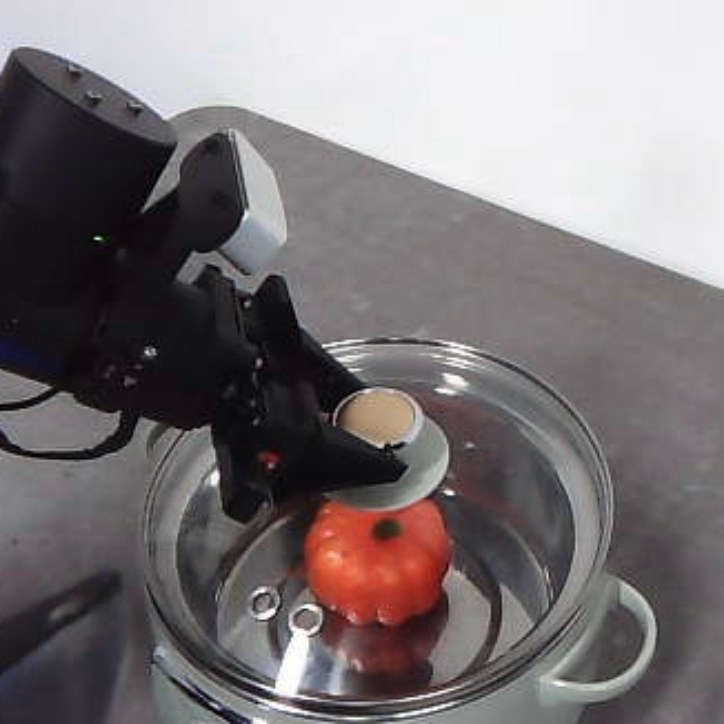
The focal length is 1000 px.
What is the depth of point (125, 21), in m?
1.111
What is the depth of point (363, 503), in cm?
48.0
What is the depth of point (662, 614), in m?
0.638
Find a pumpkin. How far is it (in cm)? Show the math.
Position in the image: (378, 565)
Edges: (305, 565), (447, 562)
Size in pixels = √((447 - 305)² + (565 - 562)²) = 142 px
True size ≈ 7.8 cm
Depth = focal length · true size / size in pixels = 1000 · 7.8 / 142 = 54.9 cm
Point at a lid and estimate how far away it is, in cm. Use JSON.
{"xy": [525, 491], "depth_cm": 59.0}
